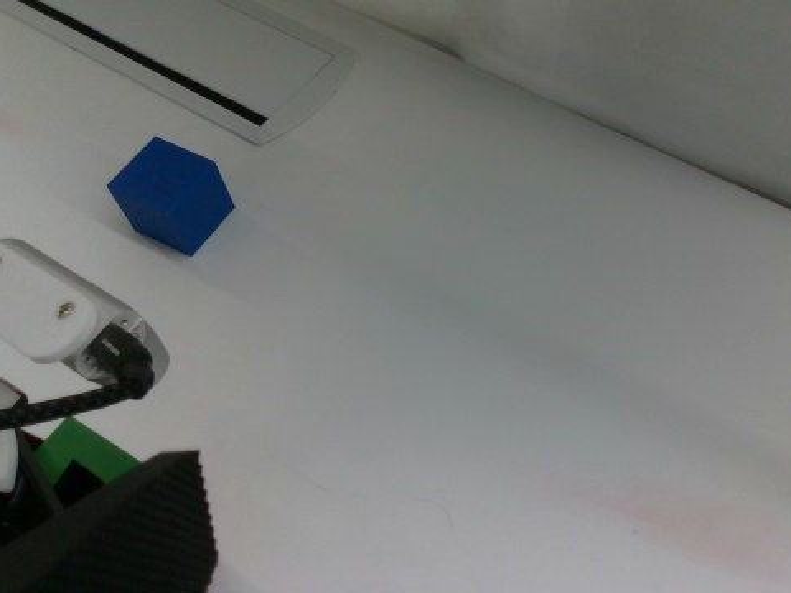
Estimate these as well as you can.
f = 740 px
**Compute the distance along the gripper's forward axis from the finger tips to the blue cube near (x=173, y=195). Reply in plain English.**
The forward offset of the blue cube near (x=173, y=195) from the gripper's fingertips along the gripper's pointing direction is 376 mm.

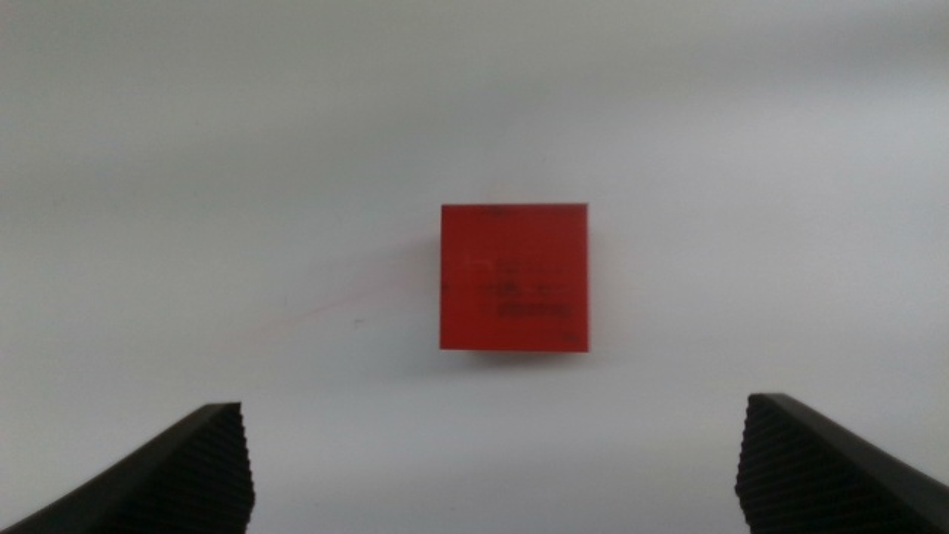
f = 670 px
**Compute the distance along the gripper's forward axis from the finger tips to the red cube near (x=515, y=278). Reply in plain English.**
The forward offset of the red cube near (x=515, y=278) from the gripper's fingertips along the gripper's pointing direction is 115 mm.

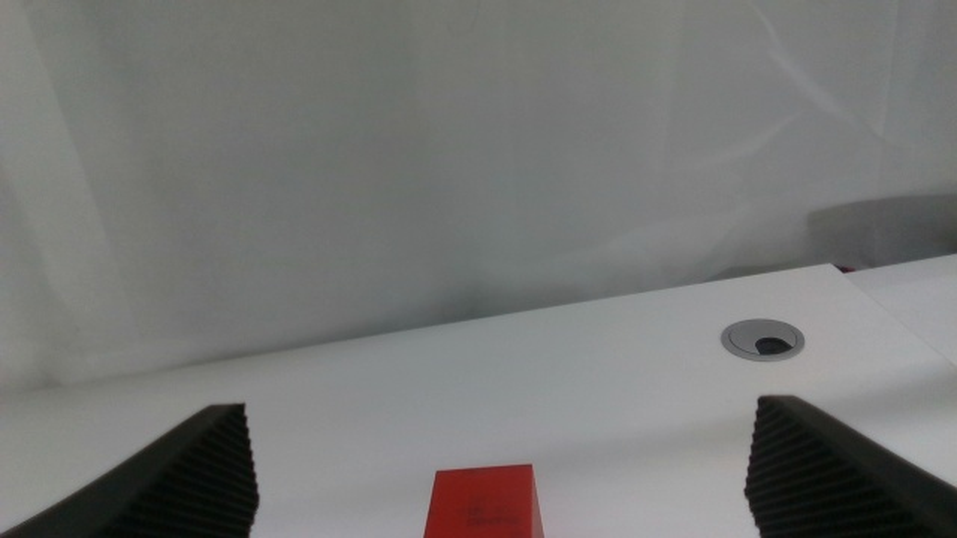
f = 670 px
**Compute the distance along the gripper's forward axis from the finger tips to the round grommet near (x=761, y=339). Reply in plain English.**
The forward offset of the round grommet near (x=761, y=339) from the gripper's fingertips along the gripper's pointing direction is 358 mm.

